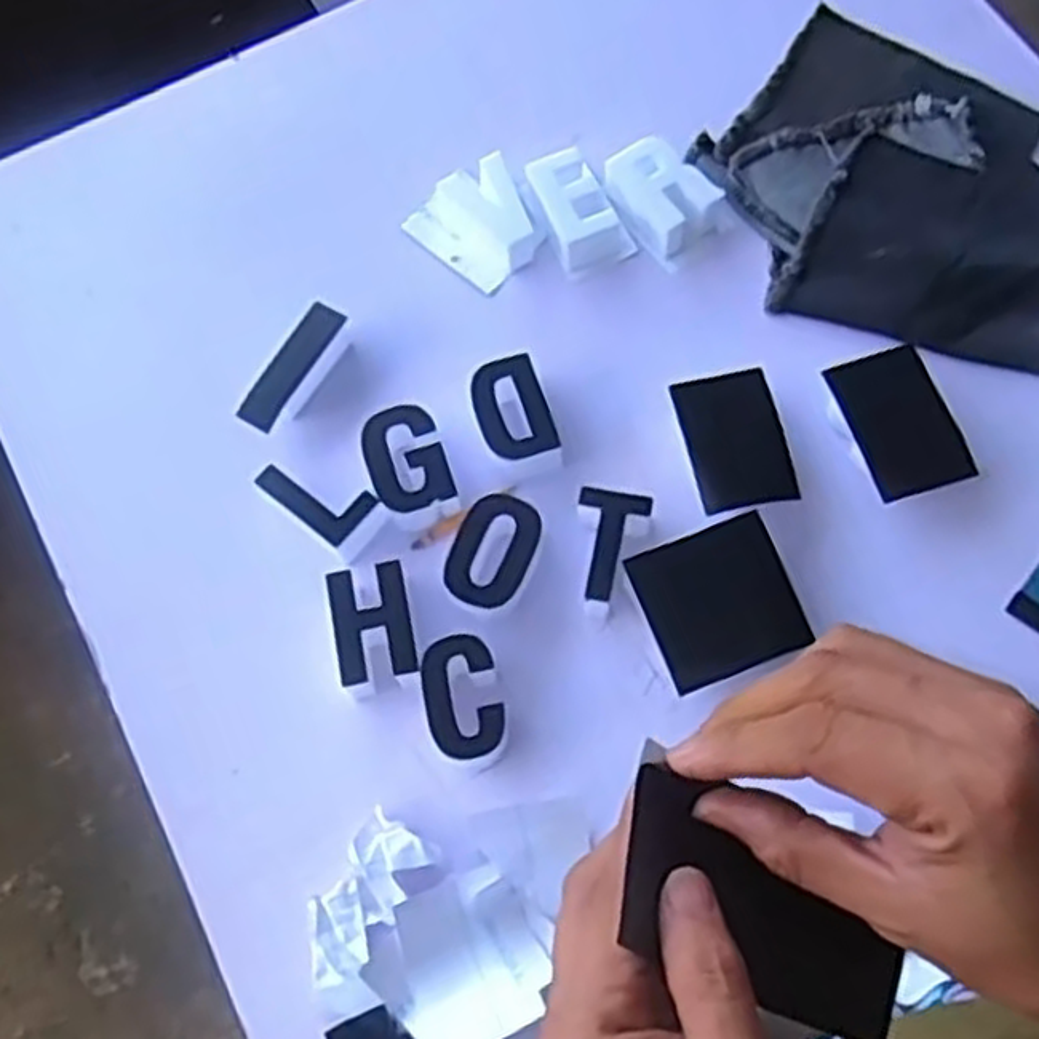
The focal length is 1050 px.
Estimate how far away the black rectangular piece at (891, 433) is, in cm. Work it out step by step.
Opposite edges: (868, 355), (933, 489)
Real span: about 10.9 cm
Span in the image = sqrt((933 - 868)^2 + (489 - 355)^2) = 149 px
Depth = focal length * real span / span in the image = 1050 * 10.9 / 149 = 76.8 cm
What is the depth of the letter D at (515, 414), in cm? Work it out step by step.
Opposite edges: (492, 360), (535, 474)
Real span: about 9.2 cm
Span in the image = sqrt((535 - 492)^2 + (474 - 360)^2) = 122 px
Depth = focal length * real span / span in the image = 1050 * 9.2 / 122 = 79.2 cm
